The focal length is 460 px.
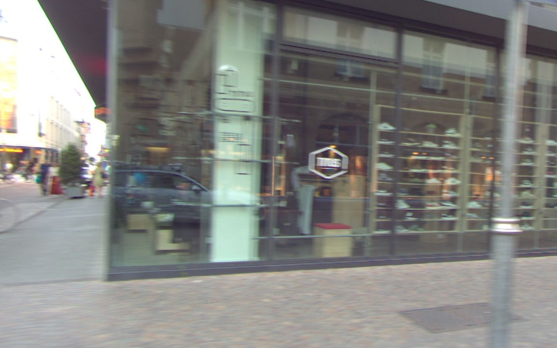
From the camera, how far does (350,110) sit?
705 inches

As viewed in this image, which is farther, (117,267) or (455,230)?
(455,230)

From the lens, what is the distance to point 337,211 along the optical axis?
8464 millimetres

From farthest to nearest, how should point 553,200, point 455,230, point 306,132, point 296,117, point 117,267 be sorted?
point 306,132, point 296,117, point 553,200, point 455,230, point 117,267

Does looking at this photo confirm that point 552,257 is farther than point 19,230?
No

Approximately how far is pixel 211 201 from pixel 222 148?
748mm

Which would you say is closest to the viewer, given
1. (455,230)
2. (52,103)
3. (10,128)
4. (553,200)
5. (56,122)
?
(455,230)

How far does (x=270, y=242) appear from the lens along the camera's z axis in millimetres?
6691

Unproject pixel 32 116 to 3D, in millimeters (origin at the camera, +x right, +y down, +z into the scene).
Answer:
(-31767, -7122, 64786)

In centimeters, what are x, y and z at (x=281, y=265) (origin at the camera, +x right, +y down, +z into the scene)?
(6, 126, 655)

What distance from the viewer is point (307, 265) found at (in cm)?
666

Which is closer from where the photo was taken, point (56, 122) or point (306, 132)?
point (306, 132)

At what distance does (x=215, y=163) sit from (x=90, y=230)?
4.87 meters

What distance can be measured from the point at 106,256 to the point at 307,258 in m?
2.67

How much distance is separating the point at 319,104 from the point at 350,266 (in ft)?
37.3

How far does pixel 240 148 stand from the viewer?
22.4 ft

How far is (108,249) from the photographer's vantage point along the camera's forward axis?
7.12 metres

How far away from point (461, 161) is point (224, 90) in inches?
165

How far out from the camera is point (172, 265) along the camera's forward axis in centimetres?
607

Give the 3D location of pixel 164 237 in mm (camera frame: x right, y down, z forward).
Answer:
(-1704, 925, 7203)

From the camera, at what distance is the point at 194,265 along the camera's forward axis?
6.44 m

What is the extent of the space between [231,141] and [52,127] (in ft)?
271

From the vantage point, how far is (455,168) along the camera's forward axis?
769 cm
